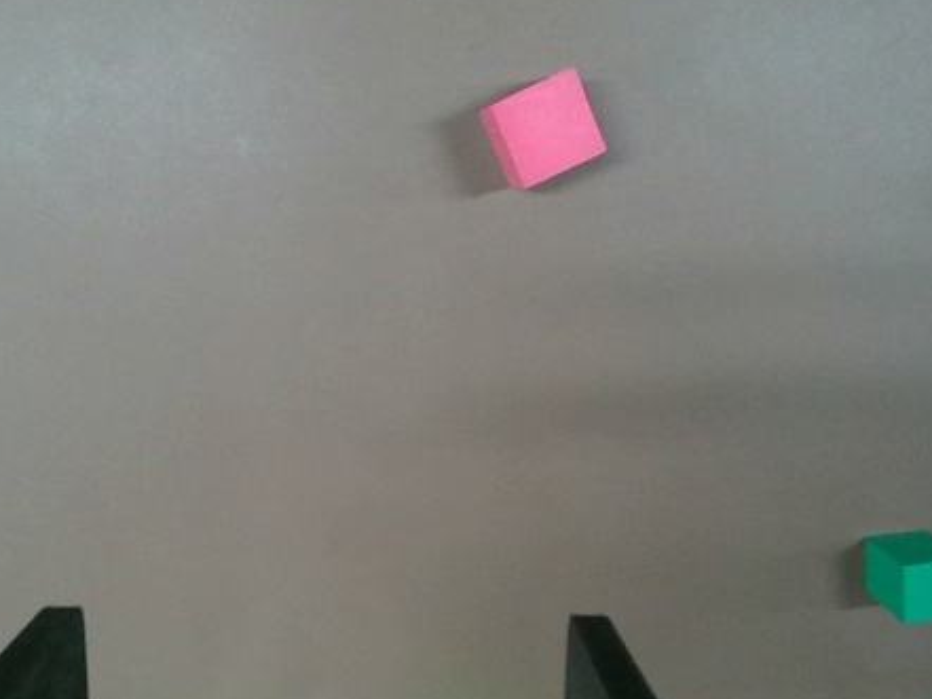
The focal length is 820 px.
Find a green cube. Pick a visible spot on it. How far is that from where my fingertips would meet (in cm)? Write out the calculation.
Where the fingertips would meet: pixel (327, 660), depth ≈ 16.4 cm
Green cube: pixel (918, 575), depth ≈ 61.4 cm
Forward = object depth - fingertip depth = 61.4 - 16.4 = 45.0 cm
Right of the fingertips ≈ 41.9 cm
Down from the fingertips ≈ 10.8 cm
Straight-line distance = sqrt(forward^2 + right^2 + down^2) = sqrt(45.0^2 + 41.9^2 + 10.8^2) = 62.4 cm
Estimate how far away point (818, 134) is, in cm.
59.1
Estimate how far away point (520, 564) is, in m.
0.666
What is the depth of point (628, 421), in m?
0.639
